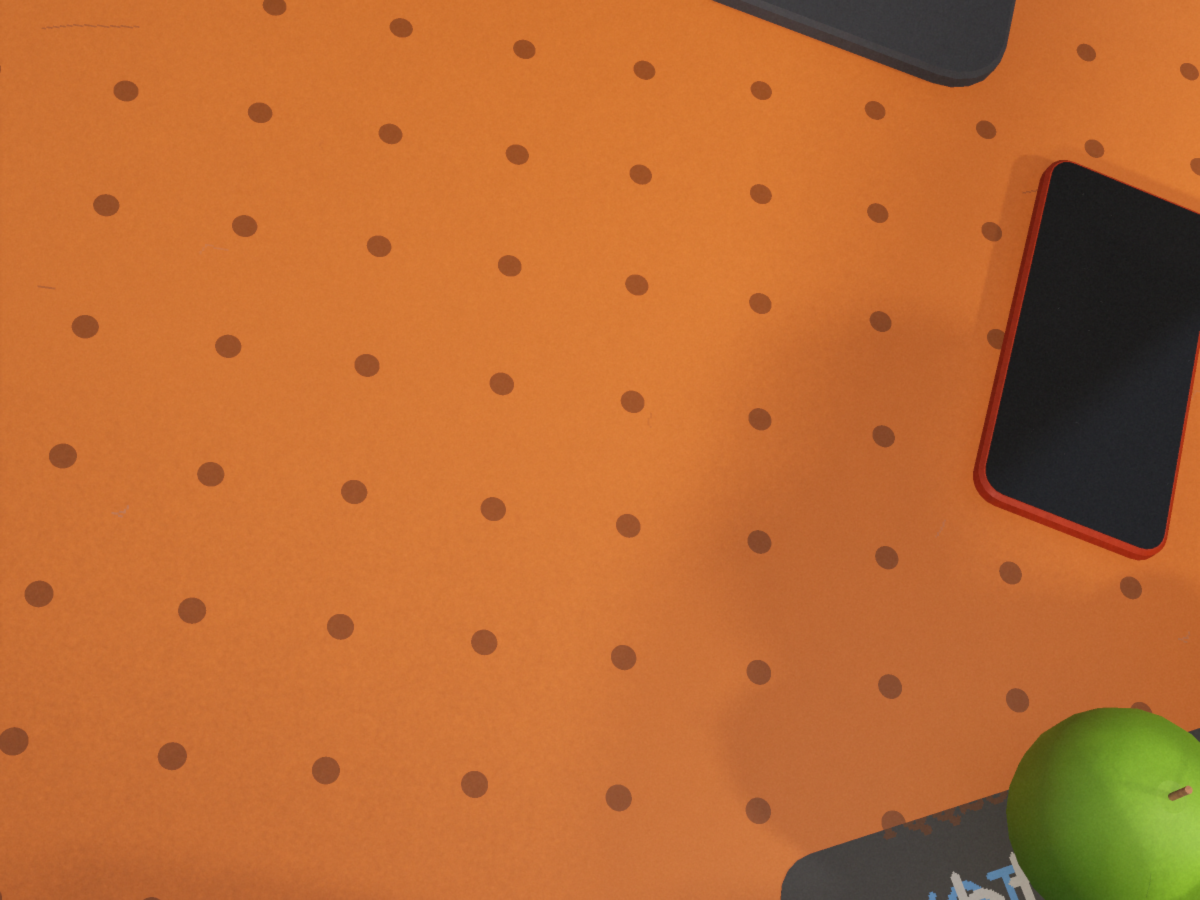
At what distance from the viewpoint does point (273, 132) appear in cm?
65.7

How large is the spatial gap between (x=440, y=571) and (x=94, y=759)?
0.411 ft

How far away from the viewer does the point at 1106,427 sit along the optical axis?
682 mm

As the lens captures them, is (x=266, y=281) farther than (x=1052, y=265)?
No

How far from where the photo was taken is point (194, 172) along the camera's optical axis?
0.64 meters

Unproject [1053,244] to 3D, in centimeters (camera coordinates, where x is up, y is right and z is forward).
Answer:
(8.0, 17.7, 70.9)

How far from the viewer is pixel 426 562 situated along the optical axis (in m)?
0.61

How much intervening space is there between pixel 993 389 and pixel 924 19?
6.35 inches

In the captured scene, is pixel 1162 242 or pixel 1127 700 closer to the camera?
pixel 1127 700

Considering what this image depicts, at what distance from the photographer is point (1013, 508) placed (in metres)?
0.66

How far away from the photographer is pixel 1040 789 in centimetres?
57.7

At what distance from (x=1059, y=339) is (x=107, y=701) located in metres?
0.37

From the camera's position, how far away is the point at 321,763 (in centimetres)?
57.3

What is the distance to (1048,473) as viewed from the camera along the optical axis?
668 mm

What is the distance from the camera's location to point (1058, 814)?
0.57 m

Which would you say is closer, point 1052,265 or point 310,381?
point 310,381

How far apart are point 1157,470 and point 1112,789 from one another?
15.9 centimetres

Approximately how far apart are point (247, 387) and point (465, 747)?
143mm

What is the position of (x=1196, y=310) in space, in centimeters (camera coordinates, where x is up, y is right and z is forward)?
(5.5, 23.3, 71.3)

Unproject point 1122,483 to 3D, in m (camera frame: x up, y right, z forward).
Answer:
(-0.012, 0.193, 0.674)

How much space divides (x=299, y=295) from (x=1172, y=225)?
34.7 centimetres
